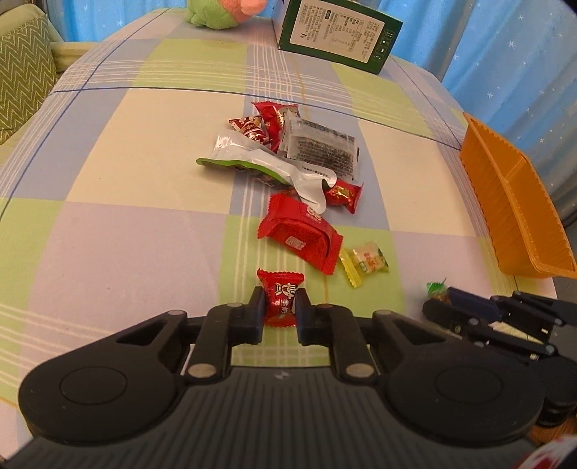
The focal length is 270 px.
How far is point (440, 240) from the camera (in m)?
0.26
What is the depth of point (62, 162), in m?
0.19
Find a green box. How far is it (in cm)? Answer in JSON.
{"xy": [343, 31], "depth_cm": 37.1}
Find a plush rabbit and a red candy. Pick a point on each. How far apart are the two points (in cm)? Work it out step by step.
Plush rabbit: at (213, 13), depth ≈ 36.6 cm
Red candy: at (291, 222), depth ≈ 18.8 cm
Gap in the image plane ≈ 40.8 cm
Depth gap = 36.6 − 18.8 = 17.8 cm
Straight-line distance = √(gap in the image plane² + depth gap²) = √(40.8² + 17.8²) = 44.5 cm
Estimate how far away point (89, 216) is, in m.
0.18
